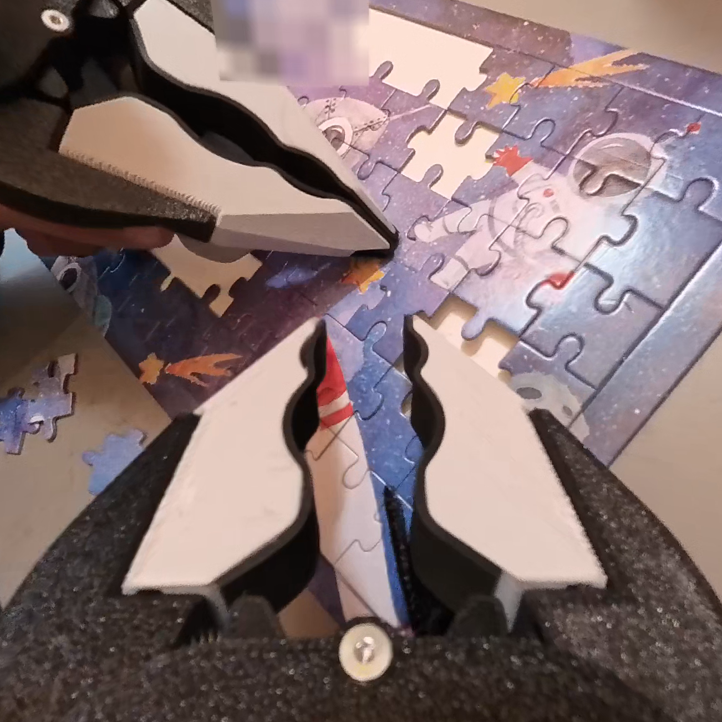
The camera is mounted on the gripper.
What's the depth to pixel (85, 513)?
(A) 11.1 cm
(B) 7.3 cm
(B)
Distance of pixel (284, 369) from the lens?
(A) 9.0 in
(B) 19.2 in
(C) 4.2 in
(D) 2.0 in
(C)
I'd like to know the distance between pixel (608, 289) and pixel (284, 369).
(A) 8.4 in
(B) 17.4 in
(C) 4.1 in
(C)
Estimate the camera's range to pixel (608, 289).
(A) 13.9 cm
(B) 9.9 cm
(A)
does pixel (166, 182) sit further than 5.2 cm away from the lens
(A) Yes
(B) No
(A)
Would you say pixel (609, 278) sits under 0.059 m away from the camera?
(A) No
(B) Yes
(A)
